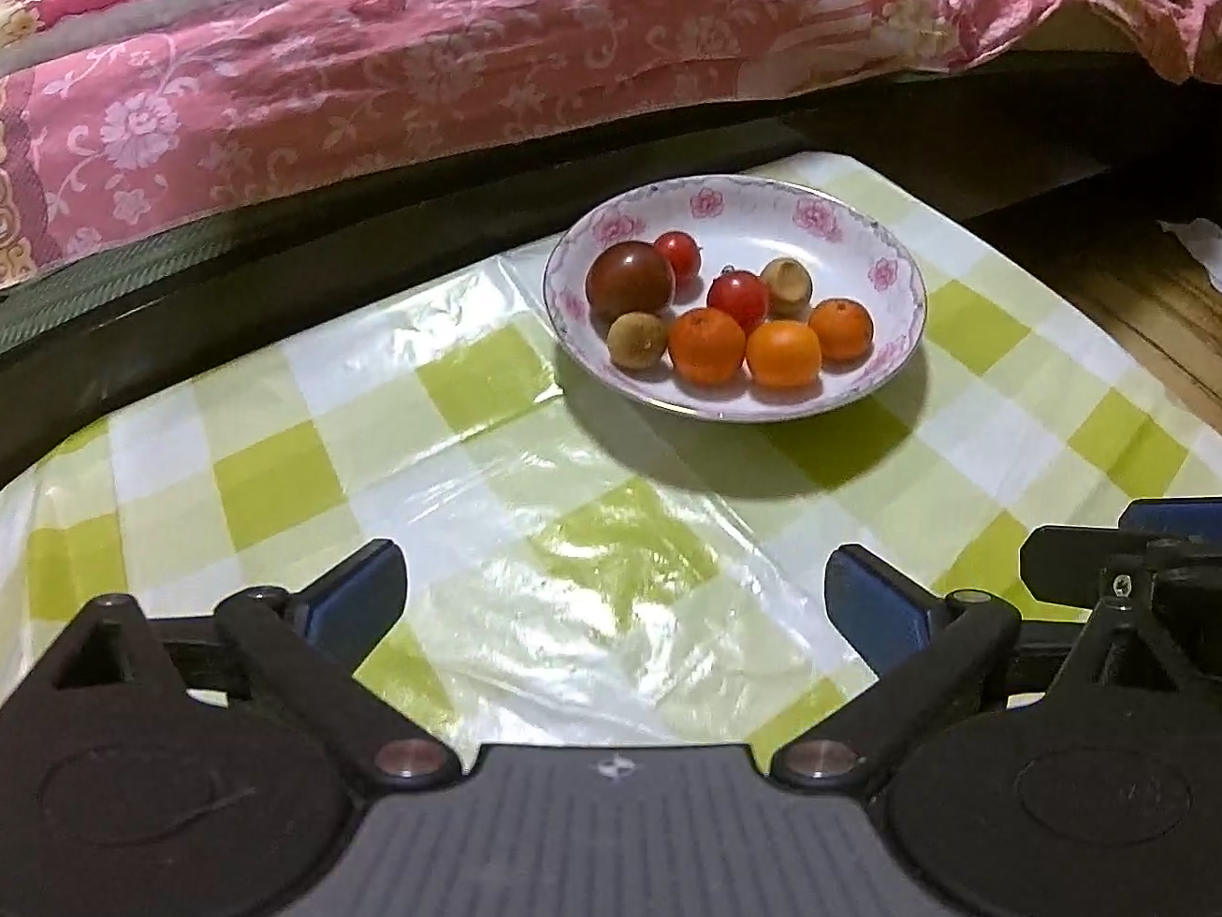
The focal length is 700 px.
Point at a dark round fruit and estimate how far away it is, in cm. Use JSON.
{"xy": [632, 277], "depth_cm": 32.0}
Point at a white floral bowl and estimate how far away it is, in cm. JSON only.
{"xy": [746, 222], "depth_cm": 38.8}
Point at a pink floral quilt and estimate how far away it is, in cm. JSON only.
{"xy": [293, 20], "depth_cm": 29.8}
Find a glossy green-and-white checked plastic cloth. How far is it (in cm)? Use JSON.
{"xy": [616, 568], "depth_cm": 25.9}
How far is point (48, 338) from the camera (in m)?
0.289
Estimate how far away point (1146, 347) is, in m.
0.743
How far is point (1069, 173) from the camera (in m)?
0.695
